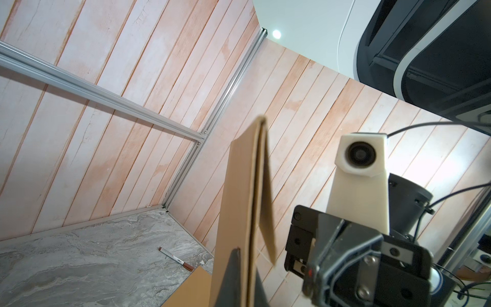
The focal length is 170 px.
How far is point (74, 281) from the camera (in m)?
0.387
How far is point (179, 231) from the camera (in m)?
0.741
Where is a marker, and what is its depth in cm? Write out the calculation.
Position in the image: (188, 266)
Endpoints: (158, 248), (193, 270)
Size in pixels = √((193 - 158)² + (270 - 248)²) = 41 px
Physical size ≈ 13.9 cm
Distance from the camera = focal length · physical size / size in pixels = 170 · 13.9 / 41 = 57.6 cm
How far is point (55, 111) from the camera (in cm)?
37.2
